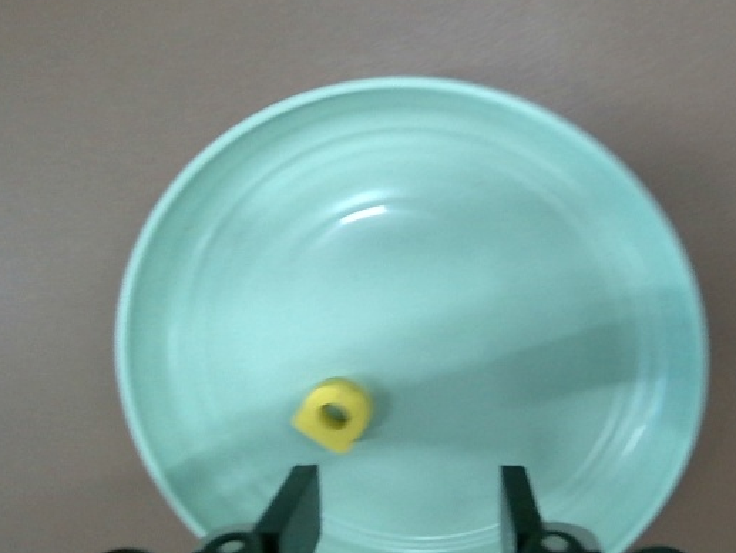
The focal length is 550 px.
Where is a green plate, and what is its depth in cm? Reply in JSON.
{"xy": [410, 221], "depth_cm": 19.4}
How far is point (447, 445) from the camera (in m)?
0.212
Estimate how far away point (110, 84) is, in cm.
19.2
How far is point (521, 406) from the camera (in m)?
0.207
